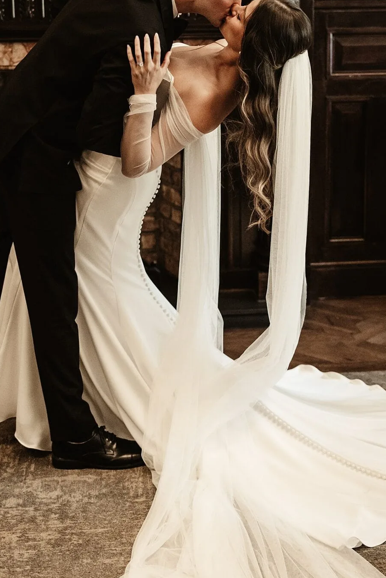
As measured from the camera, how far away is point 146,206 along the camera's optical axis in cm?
323

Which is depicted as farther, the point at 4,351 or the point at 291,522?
the point at 4,351

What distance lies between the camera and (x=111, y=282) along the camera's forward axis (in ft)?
10.5

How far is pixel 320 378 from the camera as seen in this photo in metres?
3.58

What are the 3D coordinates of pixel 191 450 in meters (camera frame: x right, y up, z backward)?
(0.00, -0.49, -2.98)

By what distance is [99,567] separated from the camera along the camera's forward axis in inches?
104

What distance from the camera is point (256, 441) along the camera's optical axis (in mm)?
3064

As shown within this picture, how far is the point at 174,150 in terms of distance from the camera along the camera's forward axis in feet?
10.1

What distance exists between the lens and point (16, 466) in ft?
10.6

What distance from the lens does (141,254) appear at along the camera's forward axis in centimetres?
520

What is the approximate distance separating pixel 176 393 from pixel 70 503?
0.46m

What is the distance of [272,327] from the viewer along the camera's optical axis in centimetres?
296

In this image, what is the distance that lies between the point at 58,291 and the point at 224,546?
3.17 ft

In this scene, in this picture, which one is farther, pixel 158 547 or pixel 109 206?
pixel 109 206

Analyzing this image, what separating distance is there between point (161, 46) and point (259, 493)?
137 cm

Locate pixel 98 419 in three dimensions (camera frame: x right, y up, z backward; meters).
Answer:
(-0.32, -0.44, -3.33)

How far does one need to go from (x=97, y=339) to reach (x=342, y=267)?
6.60 ft

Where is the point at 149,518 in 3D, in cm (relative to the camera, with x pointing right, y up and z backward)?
(-12, -64, -277)

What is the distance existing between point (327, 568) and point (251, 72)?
141 cm

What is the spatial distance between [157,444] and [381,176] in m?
2.24
